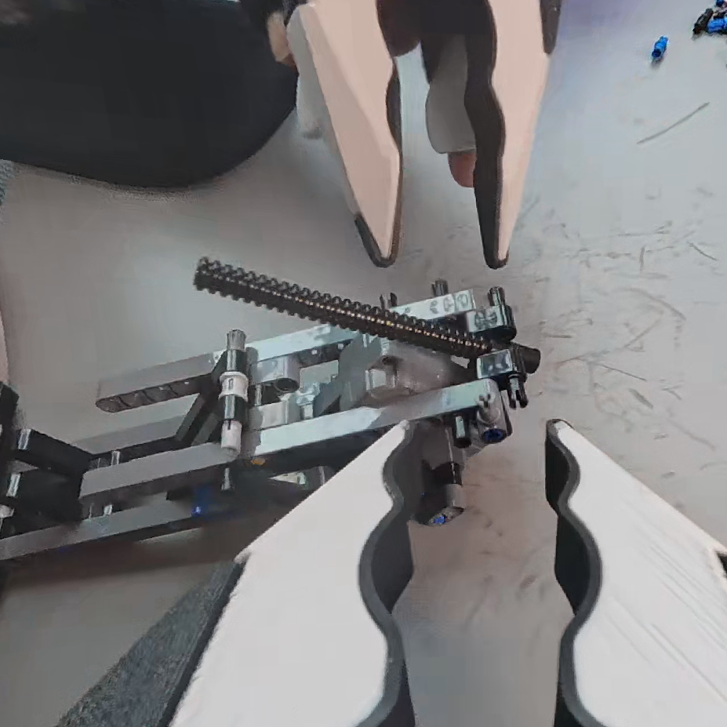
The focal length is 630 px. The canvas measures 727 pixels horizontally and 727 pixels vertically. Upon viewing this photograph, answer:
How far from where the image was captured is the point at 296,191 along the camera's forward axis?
1.048ft

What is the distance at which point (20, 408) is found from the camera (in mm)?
270

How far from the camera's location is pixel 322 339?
7.62 inches

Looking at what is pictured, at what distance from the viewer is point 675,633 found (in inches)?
2.75

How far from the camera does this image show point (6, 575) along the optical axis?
0.22 m

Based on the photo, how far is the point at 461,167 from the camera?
0.25 m

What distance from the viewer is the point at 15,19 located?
0.40m

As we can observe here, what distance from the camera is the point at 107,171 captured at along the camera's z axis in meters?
0.34

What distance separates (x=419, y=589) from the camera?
186 mm

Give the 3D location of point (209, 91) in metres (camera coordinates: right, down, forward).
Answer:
(-0.064, -0.119, 0.347)
